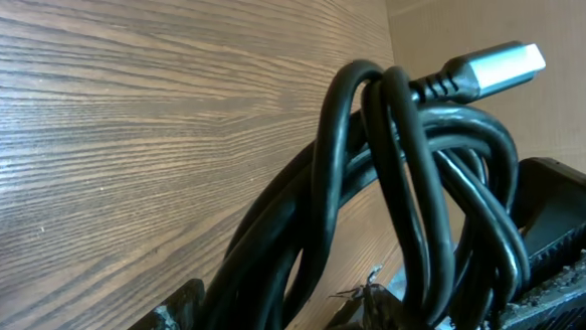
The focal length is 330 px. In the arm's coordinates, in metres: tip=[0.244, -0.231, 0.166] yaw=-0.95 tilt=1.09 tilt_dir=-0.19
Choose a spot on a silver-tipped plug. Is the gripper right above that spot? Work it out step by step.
Silver-tipped plug: pixel (495, 64)
Going straight down, the gripper lands at: (50, 267)
Error right in the image ≈ 0.031 m
Error up in the image ≈ 0.070 m
Image right, in the arm's axes = (cos(yaw), sin(yaw)) = (cos(-0.95), sin(-0.95)) = (0.582, -0.813)
Image up, in the arm's axes = (-sin(yaw), cos(yaw)) = (0.813, 0.582)
Move = error right × image right + error up × image up = 0.031 × (0.582, -0.813) + 0.070 × (0.813, 0.582) = (0.075, 0.016) m
New position = tip + move = (0.244, -0.231) + (0.075, 0.016) = (0.319, -0.215) m
Length of the move = √(0.075² + 0.016²) = 0.077 m
Lined up (within 0.02 m)? 0.077 ≥ 0.02, so no
